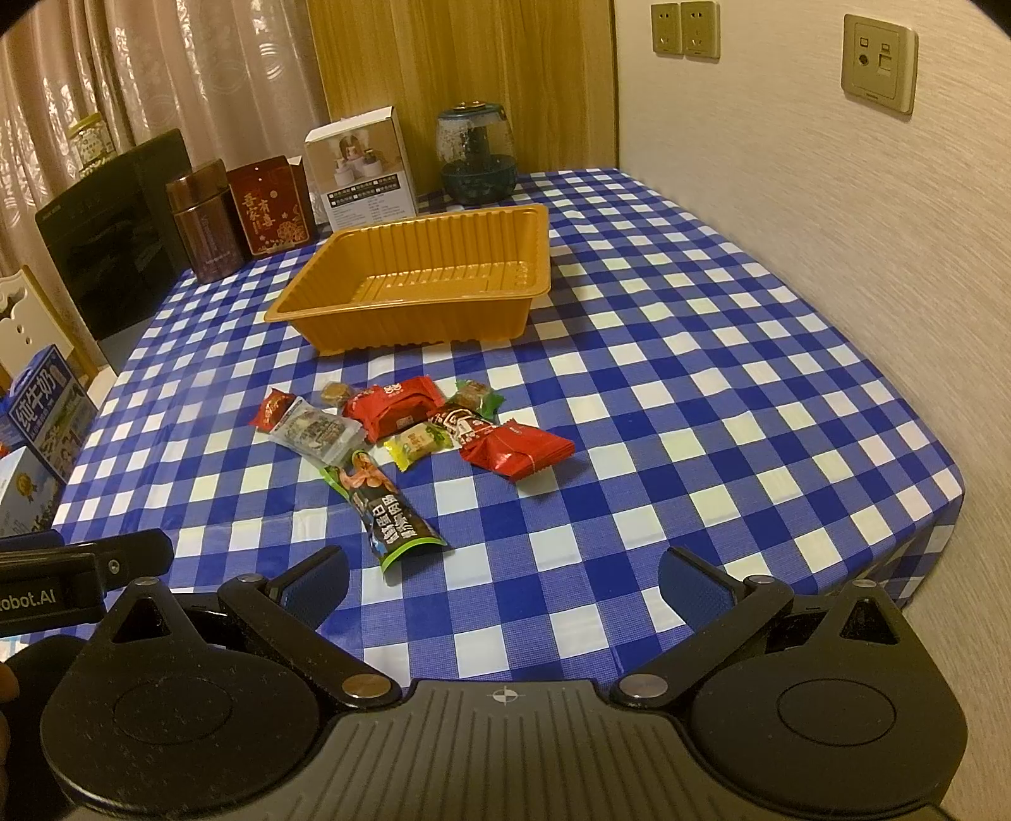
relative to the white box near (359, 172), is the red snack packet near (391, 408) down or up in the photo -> down
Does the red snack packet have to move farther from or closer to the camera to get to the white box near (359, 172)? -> farther
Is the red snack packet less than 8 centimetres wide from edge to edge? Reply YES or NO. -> YES
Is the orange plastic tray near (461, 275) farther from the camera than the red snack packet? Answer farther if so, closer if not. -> farther
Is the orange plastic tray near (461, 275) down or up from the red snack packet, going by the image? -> up
